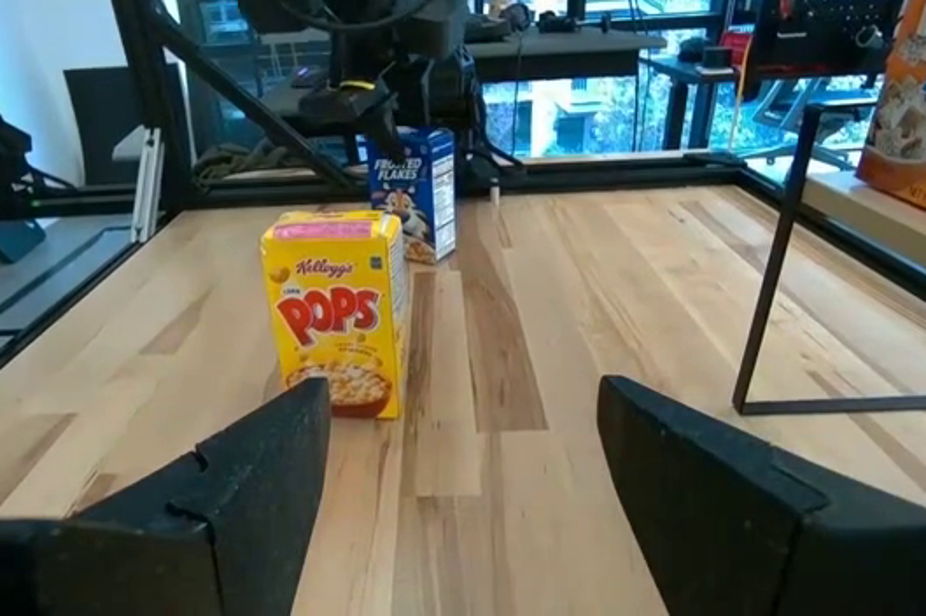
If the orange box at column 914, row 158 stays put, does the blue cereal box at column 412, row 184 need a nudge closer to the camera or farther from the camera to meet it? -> Closer
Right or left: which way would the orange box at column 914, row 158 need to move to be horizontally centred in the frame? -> Left
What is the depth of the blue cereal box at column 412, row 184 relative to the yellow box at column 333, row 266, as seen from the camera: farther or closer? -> Farther
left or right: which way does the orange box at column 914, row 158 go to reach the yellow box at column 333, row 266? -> Left
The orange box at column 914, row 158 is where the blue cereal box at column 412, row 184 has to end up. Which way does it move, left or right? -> Right
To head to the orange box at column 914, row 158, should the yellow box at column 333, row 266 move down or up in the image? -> Up
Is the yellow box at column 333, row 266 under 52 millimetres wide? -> No
